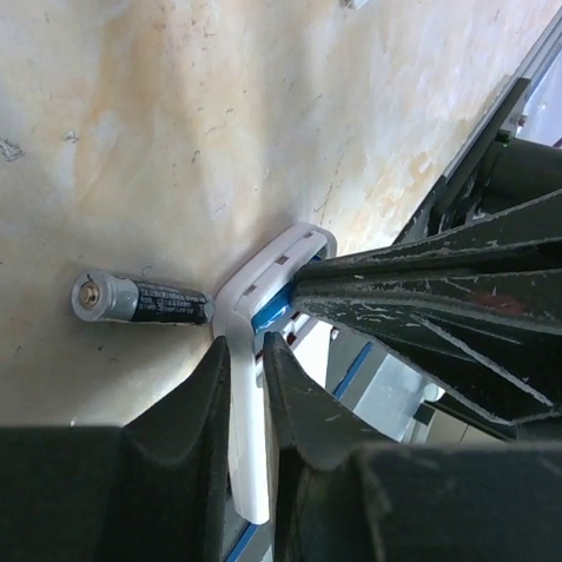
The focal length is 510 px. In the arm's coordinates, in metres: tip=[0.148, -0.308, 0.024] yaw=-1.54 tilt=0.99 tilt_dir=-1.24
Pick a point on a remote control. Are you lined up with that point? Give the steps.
Remote control: pixel (260, 291)
Where the gripper would land if lowered vertically: (245, 343)
Offset right in the picture ≈ 0.008 m
Offset up in the picture ≈ 0.014 m
Picture right, in the arm's axes = (cos(yaw), sin(yaw)) = (cos(-1.54), sin(-1.54)) = (0.031, -1.000)
Picture up, in the arm's axes = (-sin(yaw), cos(yaw)) = (1.000, 0.031)
Move = offset right × picture right + offset up × picture up = 0.008 × (0.031, -1.000) + 0.014 × (1.000, 0.031) = (0.014, -0.008) m
New position = tip + move = (0.148, -0.308) + (0.014, -0.008) = (0.162, -0.316) m
Distance to move = √(0.014² + (-0.008)²) = 0.016 m
Lined up (within 0.02 m)? 0.016 < 0.02, so yes
